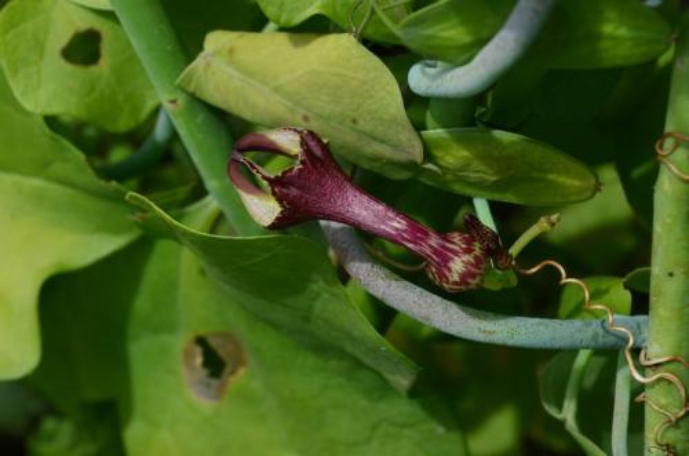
Seen from the camera, the green leaf at 290,289 lies at a depth of 19 cm.
Between the hole in leaf at 212,364 and the curved flower tube at 354,208, the lens is nearest to the curved flower tube.
Between the spot at pixel 18,61 and the spot at pixel 496,25, the more distant from the lens is the spot at pixel 18,61.
The image puts the spot at pixel 58,4 at a depth of 20 cm.
Along the camera's viewing axis, the spot at pixel 58,171 is 21 cm out.
The actual distance between the hole in leaf at 212,364 and the green leaf at 290,289 is close to 4 cm.
Measured point to point, the curved flower tube at 354,208 and the spot at pixel 58,4 are 5 cm apart.
